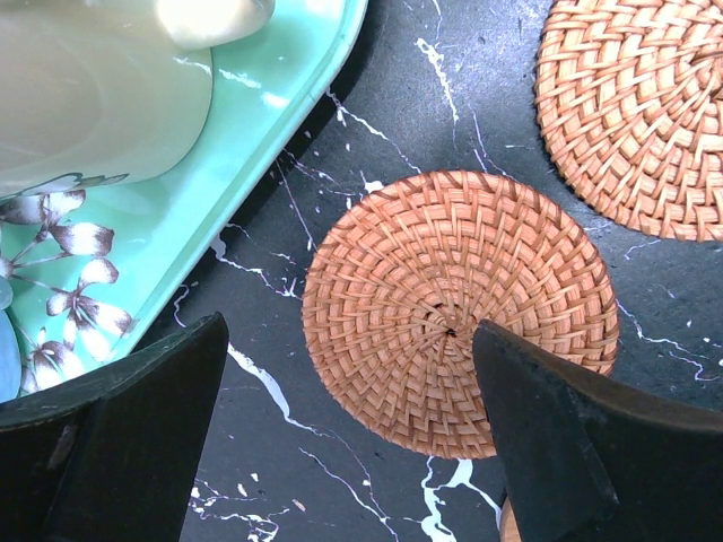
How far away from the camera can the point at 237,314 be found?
18.1cm

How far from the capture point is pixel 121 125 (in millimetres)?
119

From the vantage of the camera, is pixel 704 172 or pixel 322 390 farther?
pixel 322 390

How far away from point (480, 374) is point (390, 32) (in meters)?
0.112

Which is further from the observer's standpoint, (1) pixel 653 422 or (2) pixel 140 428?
(2) pixel 140 428

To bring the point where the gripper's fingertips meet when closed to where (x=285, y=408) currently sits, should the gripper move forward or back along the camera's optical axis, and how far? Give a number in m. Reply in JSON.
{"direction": "forward", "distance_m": 0.039}

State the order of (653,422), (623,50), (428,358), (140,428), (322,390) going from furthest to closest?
(322,390) → (428,358) → (623,50) → (140,428) → (653,422)

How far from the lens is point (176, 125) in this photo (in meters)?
0.142

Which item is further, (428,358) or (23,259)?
(23,259)

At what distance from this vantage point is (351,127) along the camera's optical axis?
0.149 meters

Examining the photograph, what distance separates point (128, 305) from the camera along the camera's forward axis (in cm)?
18.8

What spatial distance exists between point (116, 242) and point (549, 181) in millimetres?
164

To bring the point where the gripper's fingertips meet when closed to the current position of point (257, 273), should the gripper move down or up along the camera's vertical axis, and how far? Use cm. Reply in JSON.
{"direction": "up", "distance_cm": 1.9}

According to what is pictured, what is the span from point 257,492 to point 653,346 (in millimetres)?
175

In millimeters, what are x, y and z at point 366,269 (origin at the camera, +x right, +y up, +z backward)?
(4, 1, -145)

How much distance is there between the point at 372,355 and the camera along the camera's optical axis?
15.4 centimetres

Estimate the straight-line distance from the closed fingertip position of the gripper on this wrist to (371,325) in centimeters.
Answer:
0.8

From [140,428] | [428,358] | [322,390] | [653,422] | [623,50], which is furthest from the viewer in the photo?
[322,390]

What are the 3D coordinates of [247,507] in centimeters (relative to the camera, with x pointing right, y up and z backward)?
(-5.0, -11.2, -21.1)

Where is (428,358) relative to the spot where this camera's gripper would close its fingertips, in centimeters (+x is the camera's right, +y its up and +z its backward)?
(2.7, -1.0, -0.1)

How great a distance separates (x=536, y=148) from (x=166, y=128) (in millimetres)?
115

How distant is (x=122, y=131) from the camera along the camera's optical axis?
0.121m

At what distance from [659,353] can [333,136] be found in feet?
0.428

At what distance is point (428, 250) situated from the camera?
0.455ft

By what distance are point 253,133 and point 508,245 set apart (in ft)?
0.305

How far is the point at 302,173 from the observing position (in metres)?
0.157

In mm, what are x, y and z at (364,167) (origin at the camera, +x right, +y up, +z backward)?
(4, 36, -151)
